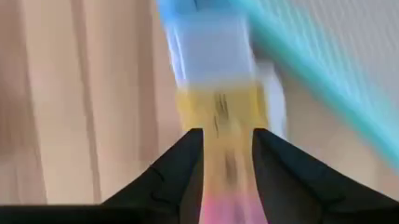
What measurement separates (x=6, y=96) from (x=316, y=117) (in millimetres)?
200

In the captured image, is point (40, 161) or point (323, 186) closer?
point (323, 186)

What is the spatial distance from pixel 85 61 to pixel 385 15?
0.563 ft

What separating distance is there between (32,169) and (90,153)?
48 mm

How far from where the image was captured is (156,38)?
6.88 inches

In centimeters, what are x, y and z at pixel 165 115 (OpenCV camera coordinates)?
(-2.0, 0.2, 18.7)

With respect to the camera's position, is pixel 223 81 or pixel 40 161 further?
pixel 40 161

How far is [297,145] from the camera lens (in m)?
0.178

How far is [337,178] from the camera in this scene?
0.068 metres

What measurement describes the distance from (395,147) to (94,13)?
190 millimetres

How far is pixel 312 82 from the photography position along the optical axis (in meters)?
0.166

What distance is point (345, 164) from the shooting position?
176mm

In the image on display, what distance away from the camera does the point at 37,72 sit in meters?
0.194

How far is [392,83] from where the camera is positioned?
0.523 ft

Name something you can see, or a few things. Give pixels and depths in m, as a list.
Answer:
- organizer (218, 109): 0.154 m

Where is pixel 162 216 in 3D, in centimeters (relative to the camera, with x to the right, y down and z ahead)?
(-0.5, 1.5, 4.4)

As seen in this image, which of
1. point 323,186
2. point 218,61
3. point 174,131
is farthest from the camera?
point 174,131

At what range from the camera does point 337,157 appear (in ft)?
0.575
